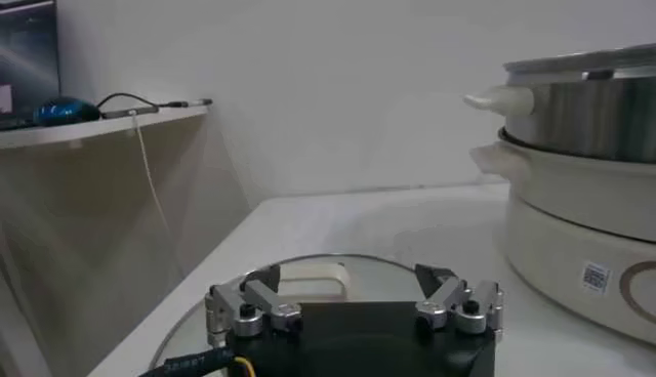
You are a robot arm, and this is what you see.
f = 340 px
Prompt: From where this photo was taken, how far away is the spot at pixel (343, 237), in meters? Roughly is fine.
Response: Maybe 0.51 m.

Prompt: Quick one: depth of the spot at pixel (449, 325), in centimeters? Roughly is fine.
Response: It's 16 cm away.

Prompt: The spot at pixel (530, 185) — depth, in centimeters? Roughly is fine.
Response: I'd estimate 30 cm.

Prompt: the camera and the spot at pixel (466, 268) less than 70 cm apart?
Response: yes

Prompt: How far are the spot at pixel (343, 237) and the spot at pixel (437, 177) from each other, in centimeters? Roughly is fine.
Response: ~27 cm

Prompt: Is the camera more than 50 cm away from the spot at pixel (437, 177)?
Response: yes

